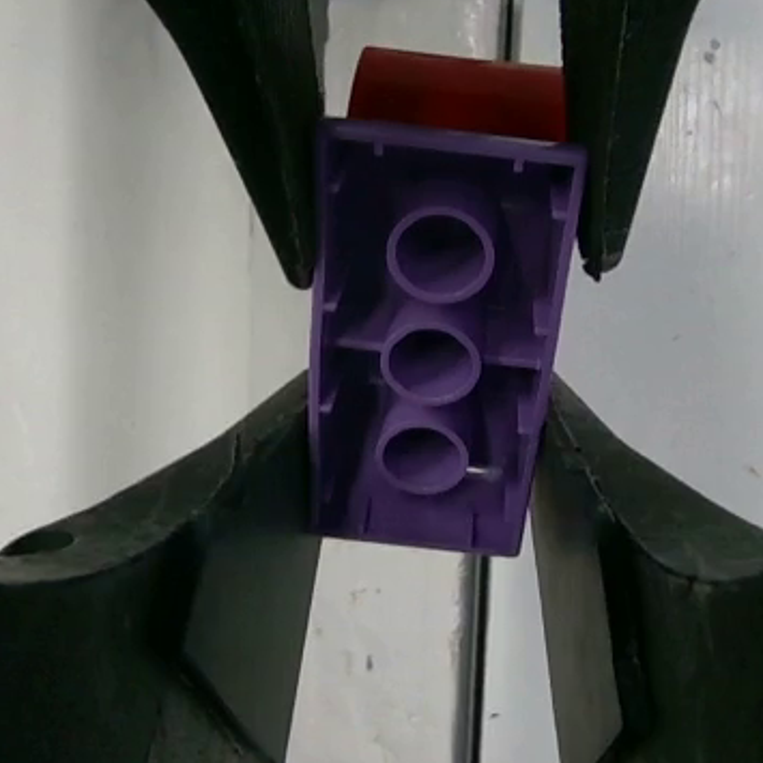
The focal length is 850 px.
the purple brick width, estimated	0.03 metres
the purple brick depth estimate	0.11 metres
